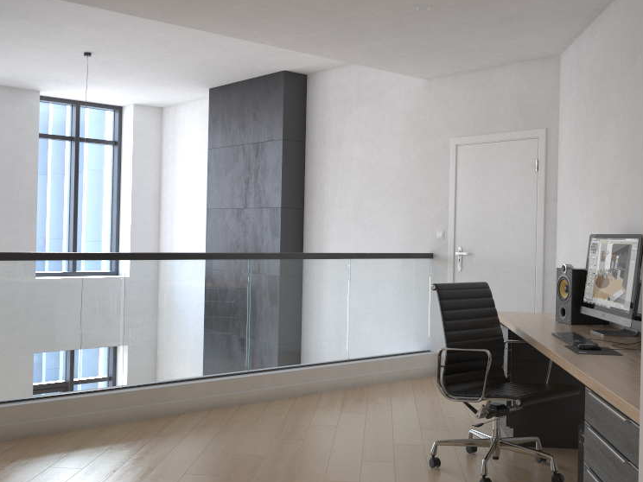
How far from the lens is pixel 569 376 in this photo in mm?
4599

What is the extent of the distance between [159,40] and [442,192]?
2.94 meters

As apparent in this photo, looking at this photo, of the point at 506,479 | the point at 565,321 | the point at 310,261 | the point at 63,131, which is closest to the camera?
the point at 506,479

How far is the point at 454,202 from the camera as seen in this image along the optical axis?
22.3ft

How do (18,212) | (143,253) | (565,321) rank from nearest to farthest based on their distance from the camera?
(565,321)
(143,253)
(18,212)

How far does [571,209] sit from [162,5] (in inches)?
125

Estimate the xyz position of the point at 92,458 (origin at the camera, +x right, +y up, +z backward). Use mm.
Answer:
(-1250, -1183, -4180)

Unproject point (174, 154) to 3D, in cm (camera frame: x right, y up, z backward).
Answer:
(-205, 121, -1061)

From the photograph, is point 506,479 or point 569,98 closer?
point 506,479

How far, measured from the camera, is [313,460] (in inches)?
167

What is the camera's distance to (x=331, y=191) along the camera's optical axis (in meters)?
8.08

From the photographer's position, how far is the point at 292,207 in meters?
8.31

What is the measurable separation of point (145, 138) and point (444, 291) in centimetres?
744

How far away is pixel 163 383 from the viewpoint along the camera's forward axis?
5.25 m

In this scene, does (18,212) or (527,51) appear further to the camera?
(18,212)

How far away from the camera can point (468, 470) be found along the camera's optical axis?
4128 mm

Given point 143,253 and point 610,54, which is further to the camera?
point 143,253

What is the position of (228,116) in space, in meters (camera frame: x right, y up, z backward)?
(-1.10, 1.47, -9.01)

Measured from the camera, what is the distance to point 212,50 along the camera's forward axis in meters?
7.37

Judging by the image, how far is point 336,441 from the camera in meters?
4.63

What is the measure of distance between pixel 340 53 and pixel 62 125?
5.65 m

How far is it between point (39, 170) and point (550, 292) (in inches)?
279

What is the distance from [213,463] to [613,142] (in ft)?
9.74
